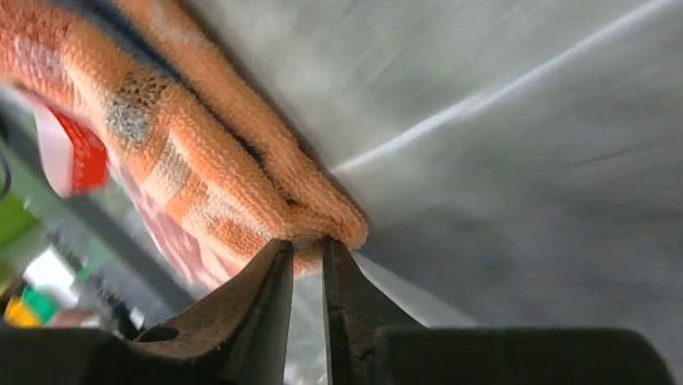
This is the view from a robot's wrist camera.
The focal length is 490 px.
**how much to nudge the hand left or right for the patterned towel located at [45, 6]
Answer in a sentence.**
Measured left/right from the fingertips, the patterned towel sits 6.9 cm to the left.

**Project the fingertip-to-patterned towel vector onto the approach axis: how long is it? Answer in a sentence.**
Only counting the approach direction, the patterned towel is forward of the fingertip plane by 3.6 cm.

